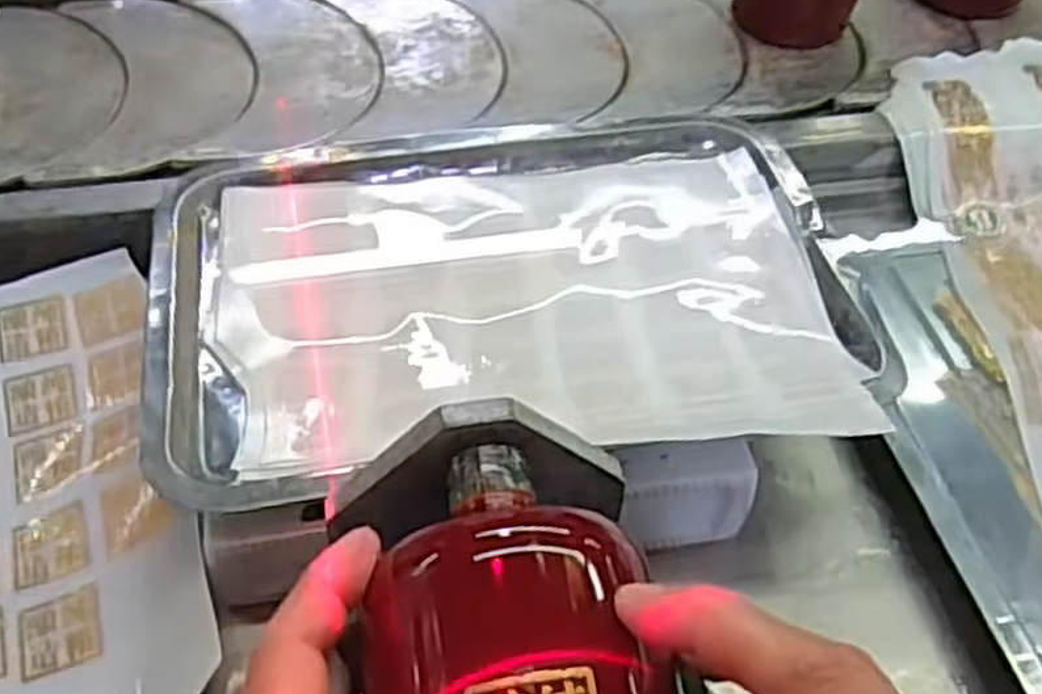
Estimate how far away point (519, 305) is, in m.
0.416
